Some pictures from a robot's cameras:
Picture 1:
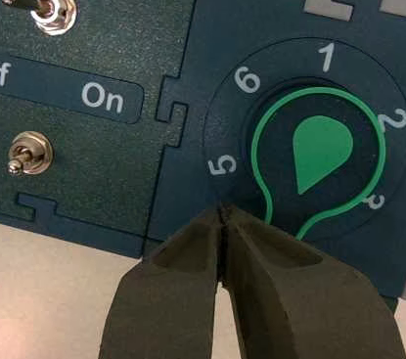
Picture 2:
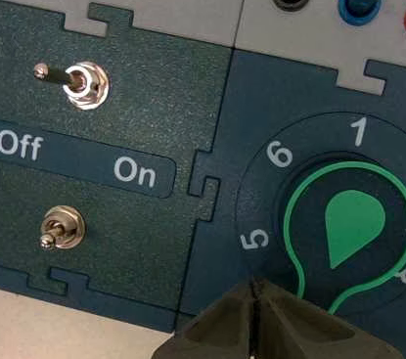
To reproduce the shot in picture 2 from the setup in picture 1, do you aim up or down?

up

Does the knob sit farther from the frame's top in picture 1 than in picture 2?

no

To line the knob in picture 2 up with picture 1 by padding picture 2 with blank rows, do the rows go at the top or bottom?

bottom

